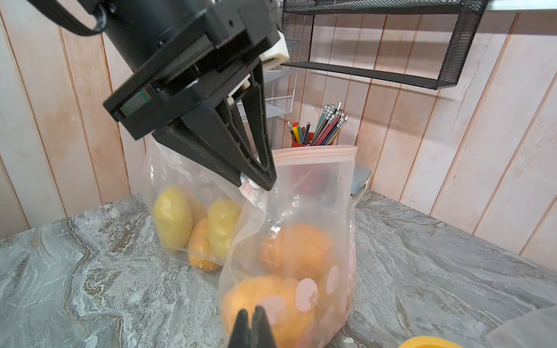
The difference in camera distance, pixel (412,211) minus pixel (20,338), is 13.1 in.
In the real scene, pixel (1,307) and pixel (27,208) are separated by 9.2 in, point to point.
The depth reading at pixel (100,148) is 20.9 in.
